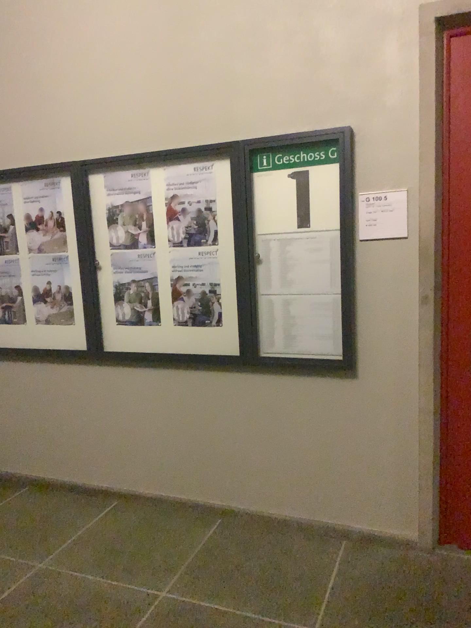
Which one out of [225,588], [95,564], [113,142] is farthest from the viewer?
[113,142]

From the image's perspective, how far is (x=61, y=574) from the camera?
2.42 metres

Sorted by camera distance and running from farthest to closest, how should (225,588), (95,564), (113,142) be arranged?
(113,142) → (95,564) → (225,588)

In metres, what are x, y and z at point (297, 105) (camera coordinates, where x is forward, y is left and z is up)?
(2.46, -0.29, 0.95)

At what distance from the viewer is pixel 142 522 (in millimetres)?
2828

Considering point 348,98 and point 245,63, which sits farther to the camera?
point 245,63

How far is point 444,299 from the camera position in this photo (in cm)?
229

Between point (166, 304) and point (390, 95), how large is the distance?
4.98 ft

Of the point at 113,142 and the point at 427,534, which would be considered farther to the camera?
the point at 113,142

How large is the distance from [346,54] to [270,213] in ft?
2.59

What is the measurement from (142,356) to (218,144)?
1.23 meters

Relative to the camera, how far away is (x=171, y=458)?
3.01 metres

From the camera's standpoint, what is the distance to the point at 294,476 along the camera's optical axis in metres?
2.72

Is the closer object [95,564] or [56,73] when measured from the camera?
[95,564]

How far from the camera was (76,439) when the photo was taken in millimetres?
3260

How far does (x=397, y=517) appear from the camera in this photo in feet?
8.36

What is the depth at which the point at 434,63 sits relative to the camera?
88.9 inches

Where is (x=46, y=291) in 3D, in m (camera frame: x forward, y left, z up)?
(3.18, 1.15, 0.09)

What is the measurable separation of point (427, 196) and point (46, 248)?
216 centimetres

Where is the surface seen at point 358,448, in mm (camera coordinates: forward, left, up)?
(2578, -612, -702)

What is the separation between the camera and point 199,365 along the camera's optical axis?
9.36 ft

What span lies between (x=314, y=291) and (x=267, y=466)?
0.97 metres

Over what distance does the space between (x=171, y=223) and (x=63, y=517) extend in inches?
68.9
